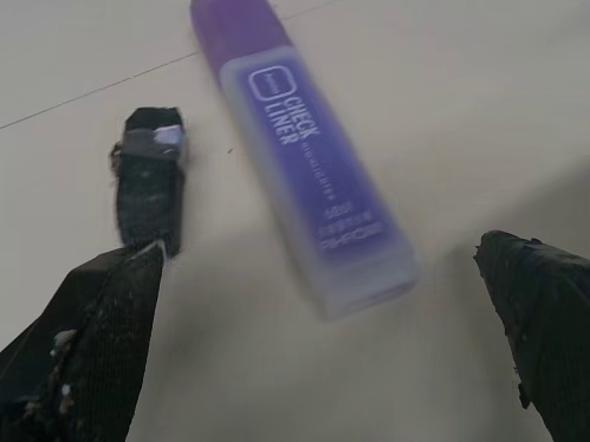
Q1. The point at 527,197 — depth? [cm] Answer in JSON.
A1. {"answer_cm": 12.8}

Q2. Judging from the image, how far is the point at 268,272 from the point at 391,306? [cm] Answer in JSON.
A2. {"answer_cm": 3.1}

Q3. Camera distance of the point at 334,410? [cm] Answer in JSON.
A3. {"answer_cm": 10.1}

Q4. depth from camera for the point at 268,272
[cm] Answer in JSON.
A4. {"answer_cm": 11.7}

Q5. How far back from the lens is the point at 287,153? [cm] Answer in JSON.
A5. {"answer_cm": 12.2}

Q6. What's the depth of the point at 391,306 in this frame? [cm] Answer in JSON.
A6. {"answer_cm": 11.2}

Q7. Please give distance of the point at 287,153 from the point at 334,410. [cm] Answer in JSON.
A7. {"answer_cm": 6.3}

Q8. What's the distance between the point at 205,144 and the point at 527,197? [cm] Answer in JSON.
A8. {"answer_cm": 9.2}

